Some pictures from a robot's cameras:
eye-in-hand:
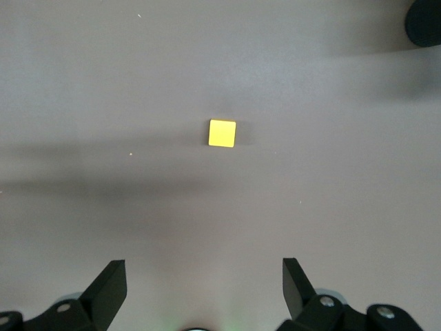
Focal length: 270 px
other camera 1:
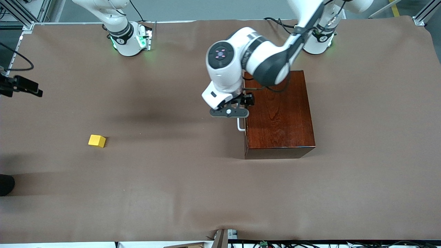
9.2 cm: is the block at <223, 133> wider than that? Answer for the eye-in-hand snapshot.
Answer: No.
